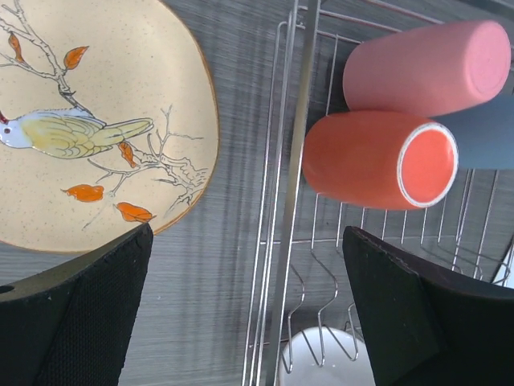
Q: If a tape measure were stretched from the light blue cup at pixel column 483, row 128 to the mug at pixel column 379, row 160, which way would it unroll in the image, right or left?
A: left
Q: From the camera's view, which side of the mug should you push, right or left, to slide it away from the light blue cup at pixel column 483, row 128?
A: right
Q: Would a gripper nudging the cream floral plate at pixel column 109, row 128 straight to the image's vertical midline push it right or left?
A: right
